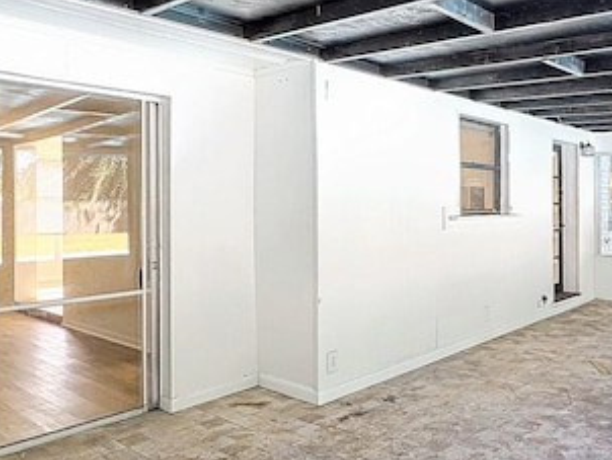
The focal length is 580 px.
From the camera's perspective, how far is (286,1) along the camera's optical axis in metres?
3.17

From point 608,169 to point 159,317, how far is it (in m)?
6.74

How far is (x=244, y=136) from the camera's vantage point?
459 cm

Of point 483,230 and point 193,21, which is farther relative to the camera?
point 483,230

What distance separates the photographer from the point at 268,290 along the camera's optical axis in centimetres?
458

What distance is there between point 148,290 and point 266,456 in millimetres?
1533

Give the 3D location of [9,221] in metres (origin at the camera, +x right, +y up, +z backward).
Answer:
(-1.78, 0.06, -3.96)

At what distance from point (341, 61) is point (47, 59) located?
1828 mm

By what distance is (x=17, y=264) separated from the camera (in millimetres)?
4061

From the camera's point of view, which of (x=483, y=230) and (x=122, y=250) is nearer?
(x=122, y=250)

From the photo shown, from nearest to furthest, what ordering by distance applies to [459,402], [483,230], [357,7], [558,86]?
[357,7], [459,402], [558,86], [483,230]

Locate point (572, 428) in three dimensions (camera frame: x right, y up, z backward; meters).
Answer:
(1.70, -1.26, -3.46)

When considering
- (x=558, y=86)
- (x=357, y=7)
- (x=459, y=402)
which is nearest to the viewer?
(x=357, y=7)

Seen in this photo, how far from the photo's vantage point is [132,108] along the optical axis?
4314 mm

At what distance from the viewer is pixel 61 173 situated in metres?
4.41

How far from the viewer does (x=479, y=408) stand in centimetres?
390

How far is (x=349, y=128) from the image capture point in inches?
172

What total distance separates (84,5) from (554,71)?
3.16 metres

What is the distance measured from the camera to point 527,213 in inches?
251

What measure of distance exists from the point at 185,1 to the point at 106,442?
259 cm

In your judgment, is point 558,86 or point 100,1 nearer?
point 100,1

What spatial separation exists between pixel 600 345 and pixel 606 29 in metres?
3.39

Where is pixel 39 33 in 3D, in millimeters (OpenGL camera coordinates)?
(-1477, 1130, -3602)
